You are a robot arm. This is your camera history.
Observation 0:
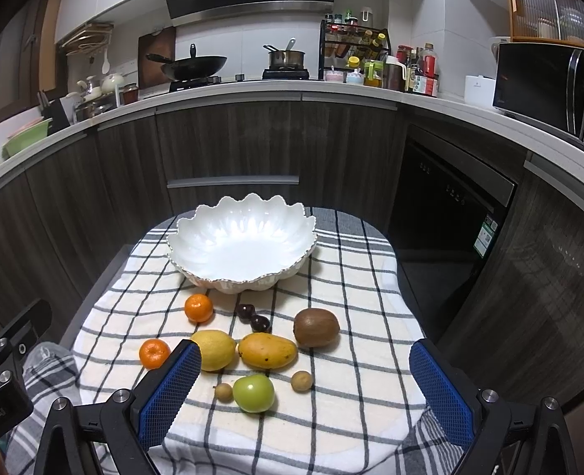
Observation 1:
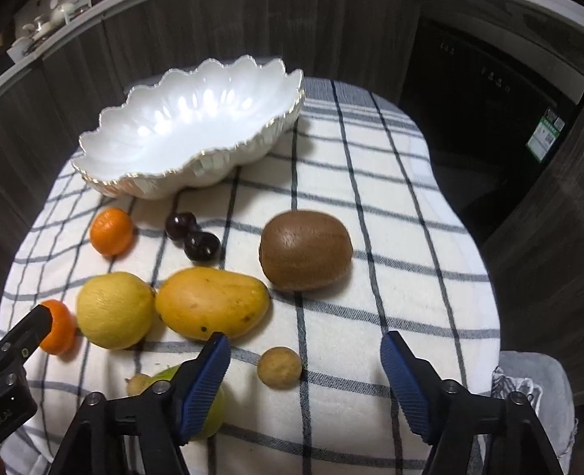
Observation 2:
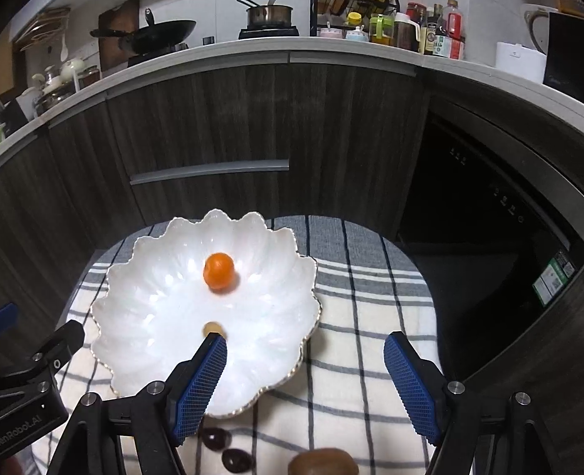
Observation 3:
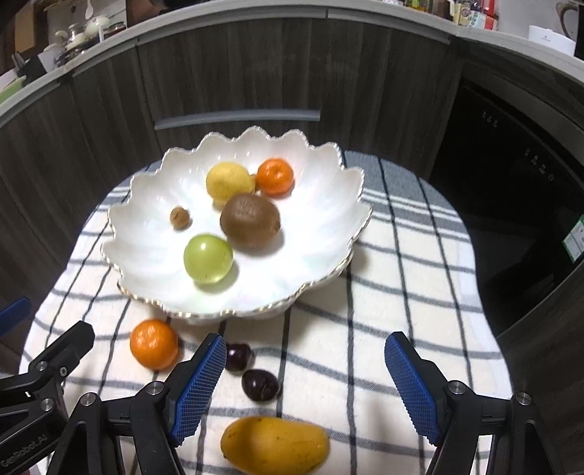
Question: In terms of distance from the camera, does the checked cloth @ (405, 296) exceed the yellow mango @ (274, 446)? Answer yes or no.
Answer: Yes.

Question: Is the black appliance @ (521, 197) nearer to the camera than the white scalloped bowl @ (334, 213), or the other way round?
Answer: white scalloped bowl

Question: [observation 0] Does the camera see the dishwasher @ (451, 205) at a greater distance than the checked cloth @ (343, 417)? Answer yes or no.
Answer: Yes.

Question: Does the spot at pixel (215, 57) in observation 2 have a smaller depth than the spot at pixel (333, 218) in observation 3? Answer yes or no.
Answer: No.

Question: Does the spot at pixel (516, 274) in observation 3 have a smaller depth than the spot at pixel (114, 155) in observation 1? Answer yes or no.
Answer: No.

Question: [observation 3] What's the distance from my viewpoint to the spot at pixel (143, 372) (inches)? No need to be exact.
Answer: 7

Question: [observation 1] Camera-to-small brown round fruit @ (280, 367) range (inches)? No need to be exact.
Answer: 5

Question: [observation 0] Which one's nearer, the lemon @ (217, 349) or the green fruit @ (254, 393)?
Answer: green fruit

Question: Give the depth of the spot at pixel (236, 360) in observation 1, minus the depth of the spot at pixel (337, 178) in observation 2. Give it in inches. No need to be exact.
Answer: -26

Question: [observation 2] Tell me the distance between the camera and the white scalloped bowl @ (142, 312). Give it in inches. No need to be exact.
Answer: 12

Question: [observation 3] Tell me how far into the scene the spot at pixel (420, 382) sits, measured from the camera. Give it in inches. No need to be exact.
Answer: 3

